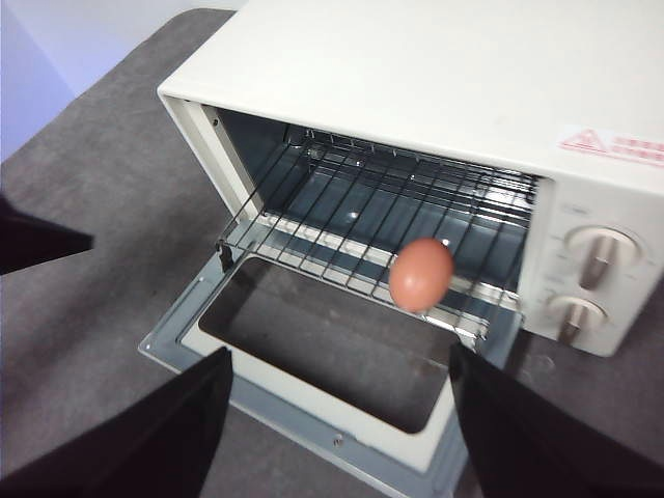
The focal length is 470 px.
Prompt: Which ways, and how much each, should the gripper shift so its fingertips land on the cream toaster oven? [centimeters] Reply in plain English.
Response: 4.8 centimeters to the right, 6.8 centimeters up and 22.0 centimeters forward to reach the cream toaster oven.

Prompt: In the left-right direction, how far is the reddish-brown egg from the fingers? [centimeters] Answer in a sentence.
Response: That's 6.0 centimeters to the right.

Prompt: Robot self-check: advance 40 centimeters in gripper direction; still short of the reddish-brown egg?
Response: nope

